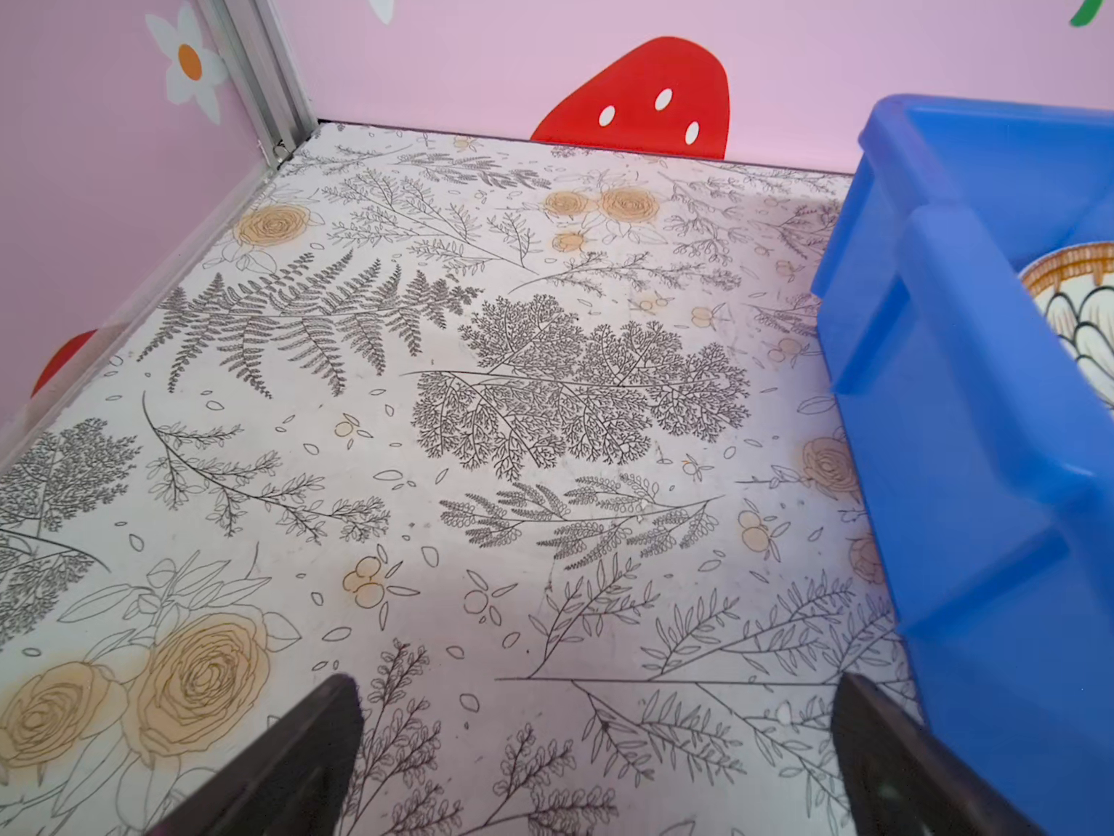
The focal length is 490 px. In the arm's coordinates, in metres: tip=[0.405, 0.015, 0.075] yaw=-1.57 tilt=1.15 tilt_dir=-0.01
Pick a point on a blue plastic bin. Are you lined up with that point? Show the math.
Blue plastic bin: at (1102, 682)
Going straight down, the gripper lands at: (593, 756)
Offset right in the picture ≈ 0.099 m
Offset up in the picture ≈ 0.002 m
Picture right, in the arm's axes = (cos(yaw), sin(yaw)) = (cos(-1.57), sin(-1.57)) = (0.001, -1.000)
Picture up, in the arm's axes = (-sin(yaw), cos(yaw)) = (1.000, 0.001)
Move = offset right * picture right + offset up * picture up = 0.099 * (0.001, -1.000) + 0.002 * (1.000, 0.001) = (0.002, -0.099) m
Target = tip + move = (0.405, 0.015) + (0.002, -0.099) = (0.407, -0.084) m
Length of the move = sqrt(0.002^2 + (-0.099)^2) = 0.099 m
Lined up (within 0.02 m)? 0.099 >= 0.02, so no
